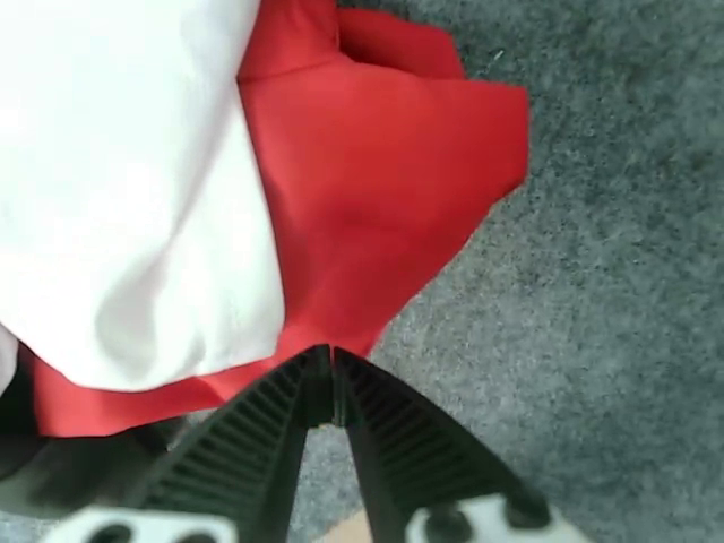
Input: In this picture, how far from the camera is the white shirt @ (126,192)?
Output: Roughly 4.0 inches
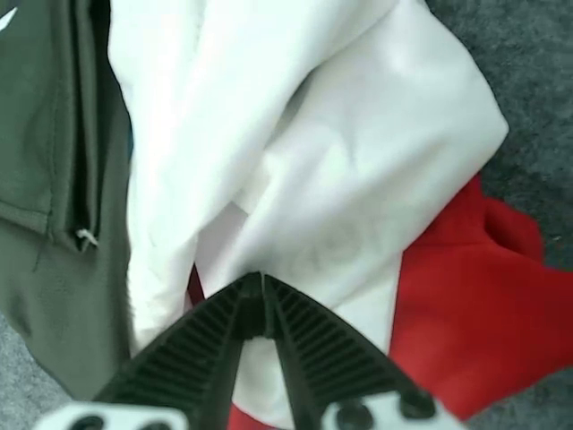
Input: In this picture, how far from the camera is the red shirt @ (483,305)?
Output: Roughly 5.6 inches
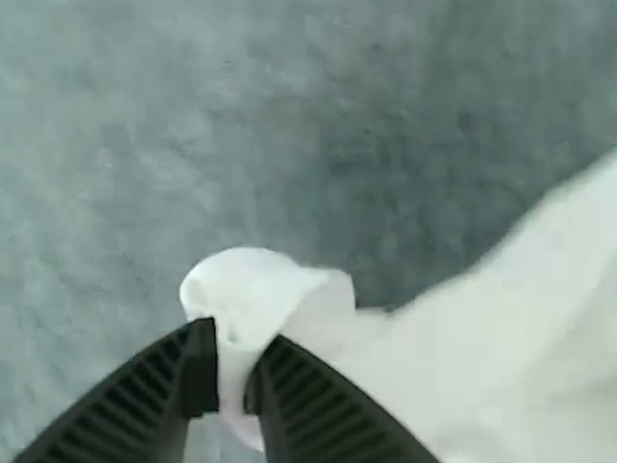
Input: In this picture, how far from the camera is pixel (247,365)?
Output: Roughly 4.9 inches
